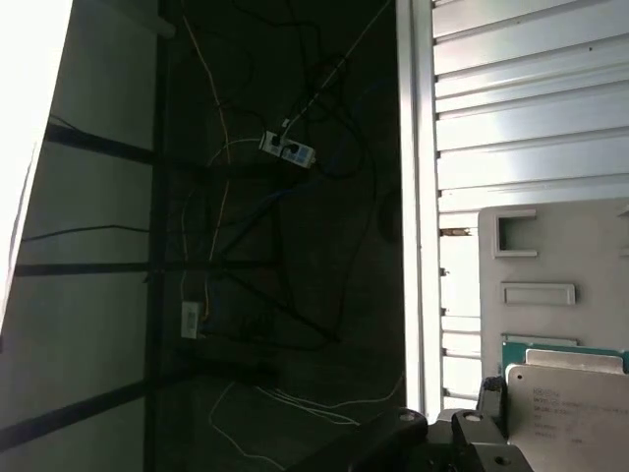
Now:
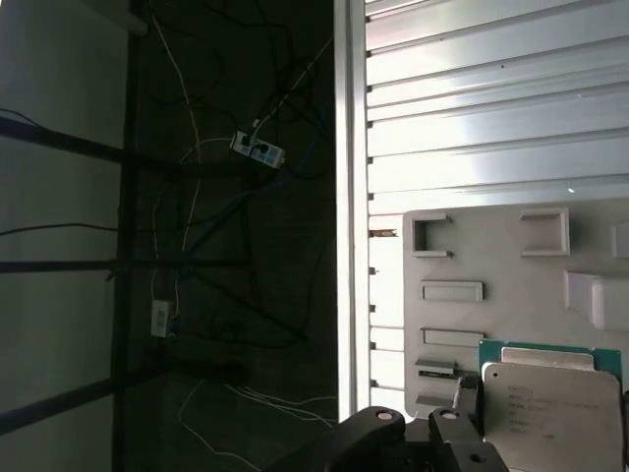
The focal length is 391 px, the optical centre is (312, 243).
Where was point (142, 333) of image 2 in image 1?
[173, 335]
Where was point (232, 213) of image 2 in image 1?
[262, 214]
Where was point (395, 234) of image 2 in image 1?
[468, 233]
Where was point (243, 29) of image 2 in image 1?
[271, 28]
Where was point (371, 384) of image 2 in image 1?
[443, 393]
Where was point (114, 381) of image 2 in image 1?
[147, 383]
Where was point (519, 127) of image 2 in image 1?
[612, 114]
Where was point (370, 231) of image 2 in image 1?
[440, 230]
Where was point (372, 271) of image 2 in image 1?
[443, 273]
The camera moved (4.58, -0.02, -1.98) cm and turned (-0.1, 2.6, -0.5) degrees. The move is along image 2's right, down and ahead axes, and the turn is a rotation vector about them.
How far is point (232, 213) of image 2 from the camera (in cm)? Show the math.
Match in image 1: (262, 214)
Lens distortion: small
Corrected for the turn = (262, 214) rotated by (0.1, -2.6, 0.5) degrees = (244, 213)
Shift in x = 244 - 232 = 12 px
Pixels from centre = 244 - 312 = -68 px
Depth = (focal length * move right - pixels from centre * move ahead) / shift = (391 * 4.58 - (-68) * (-1.98)) / 12 = (1790.78 - 134.64) / 12 = 1656.14 / 12 = 138.0 cm
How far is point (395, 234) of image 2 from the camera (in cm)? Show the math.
Match in image 1: (468, 233)
Lens distortion: small
Corrected for the turn = (468, 233) rotated by (0.1, -2.6, 0.5) degrees = (448, 234)
Shift in x = 448 - 395 = 53 px
Pixels from centre = 448 - 312 = 136 px
Depth = (focal length * move right - pixels from centre * move ahead) / shift = (391 * 4.58 - 136 * (-1.98)) / 53 = (1790.78 - (-269.28)) / 53 = 2060.06 / 53 = 38.9 cm
